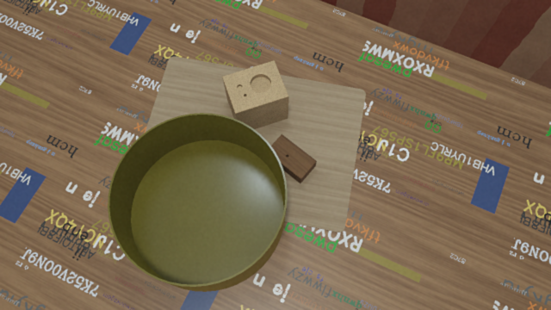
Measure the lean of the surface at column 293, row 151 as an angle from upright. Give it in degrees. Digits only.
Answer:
89
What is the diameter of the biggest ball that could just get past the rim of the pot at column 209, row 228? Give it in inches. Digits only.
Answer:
9.0
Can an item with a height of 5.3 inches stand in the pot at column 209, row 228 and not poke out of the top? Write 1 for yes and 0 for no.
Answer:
0
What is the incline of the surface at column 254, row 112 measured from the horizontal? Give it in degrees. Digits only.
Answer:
89
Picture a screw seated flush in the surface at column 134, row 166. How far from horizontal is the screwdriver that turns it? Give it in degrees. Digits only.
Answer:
1
